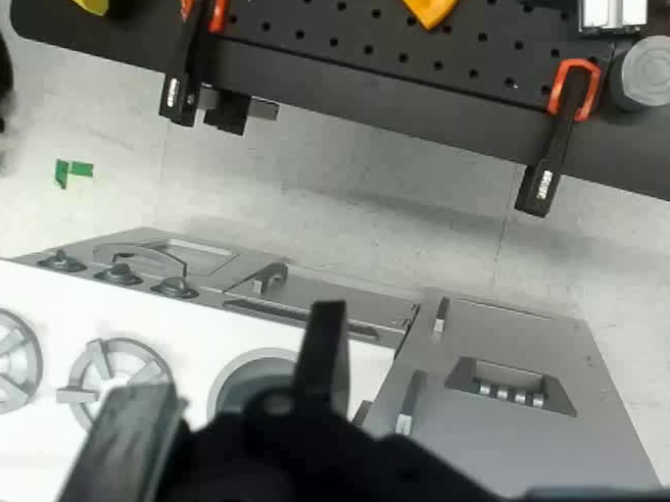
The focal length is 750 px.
how far behind point (9,344), depth-wise, is point (120,181)?
[A] 71 cm [B] 46 cm [C] 107 cm
Answer: [B] 46 cm
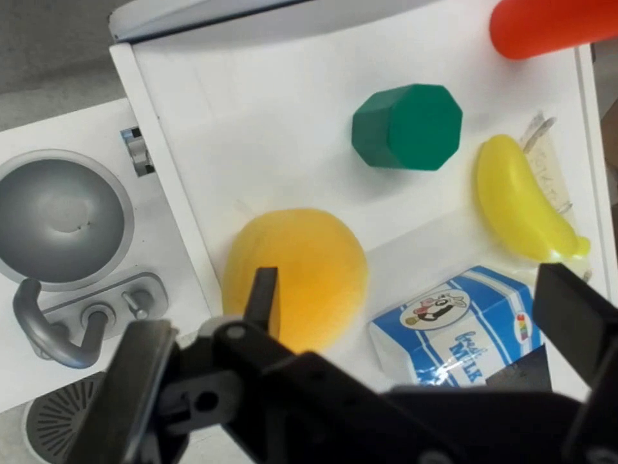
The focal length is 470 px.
how far behind point (578,253), depth-wise, is point (34,130)?
[A] 41 cm [B] 26 cm
Answer: [B] 26 cm
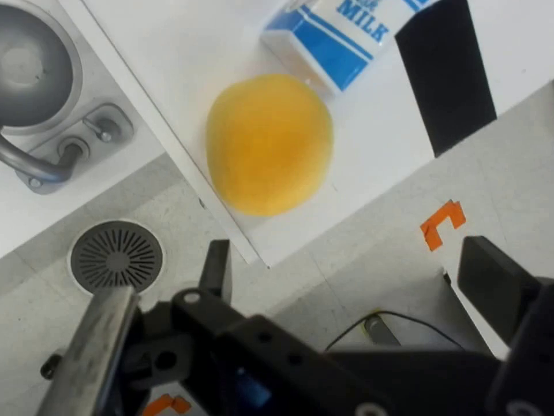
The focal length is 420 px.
how far behind point (127,302), depth-wise, is point (100,228)?
[A] 47 cm [B] 89 cm [C] 171 cm [D] 25 cm
Answer: [B] 89 cm
